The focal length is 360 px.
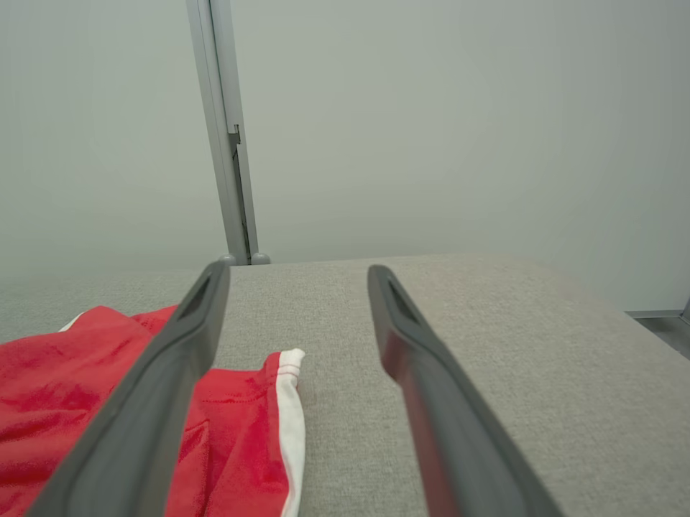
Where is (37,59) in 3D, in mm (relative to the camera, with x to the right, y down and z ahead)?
(-518, -339, 516)

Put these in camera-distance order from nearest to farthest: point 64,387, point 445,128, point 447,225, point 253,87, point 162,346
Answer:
point 162,346 → point 64,387 → point 253,87 → point 445,128 → point 447,225

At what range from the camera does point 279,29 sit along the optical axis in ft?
1.795

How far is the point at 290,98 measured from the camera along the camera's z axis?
23.42 inches

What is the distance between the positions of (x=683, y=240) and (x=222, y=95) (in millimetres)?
986

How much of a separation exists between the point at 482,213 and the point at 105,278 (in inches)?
26.06

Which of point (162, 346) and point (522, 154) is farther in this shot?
point (522, 154)

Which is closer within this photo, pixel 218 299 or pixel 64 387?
pixel 218 299

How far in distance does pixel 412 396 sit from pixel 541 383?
0.232 meters

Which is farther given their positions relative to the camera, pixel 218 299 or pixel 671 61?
pixel 671 61

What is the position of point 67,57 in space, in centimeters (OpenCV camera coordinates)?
(-46.3, -34.0, 52.1)

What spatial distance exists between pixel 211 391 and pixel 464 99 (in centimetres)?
61.4

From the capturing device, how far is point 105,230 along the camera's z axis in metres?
0.660

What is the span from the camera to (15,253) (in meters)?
0.659

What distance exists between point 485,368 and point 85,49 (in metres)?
0.730

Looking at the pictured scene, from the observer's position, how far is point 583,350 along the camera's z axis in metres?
0.296

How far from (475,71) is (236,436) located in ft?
2.127

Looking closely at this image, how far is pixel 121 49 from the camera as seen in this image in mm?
529

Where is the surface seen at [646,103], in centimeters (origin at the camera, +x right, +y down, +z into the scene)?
(53.1, -27.4, 65.4)

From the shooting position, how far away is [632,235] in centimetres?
77.7

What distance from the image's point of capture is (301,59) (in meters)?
0.571

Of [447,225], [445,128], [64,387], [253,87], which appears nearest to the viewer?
[64,387]

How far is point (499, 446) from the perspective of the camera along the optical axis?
0.202 ft
